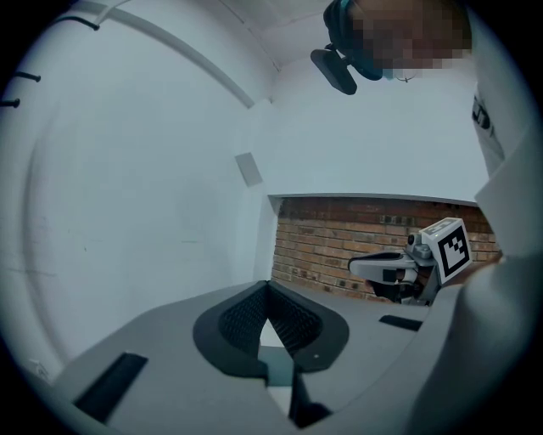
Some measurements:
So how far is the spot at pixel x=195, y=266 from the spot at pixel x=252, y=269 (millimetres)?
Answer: 357
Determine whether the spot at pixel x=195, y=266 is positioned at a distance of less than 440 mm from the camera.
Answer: no
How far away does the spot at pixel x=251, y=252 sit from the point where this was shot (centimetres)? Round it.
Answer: 83
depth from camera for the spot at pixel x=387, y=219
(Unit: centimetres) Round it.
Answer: 59
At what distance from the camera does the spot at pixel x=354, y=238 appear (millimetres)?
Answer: 687
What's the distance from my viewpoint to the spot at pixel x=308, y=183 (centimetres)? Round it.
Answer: 73
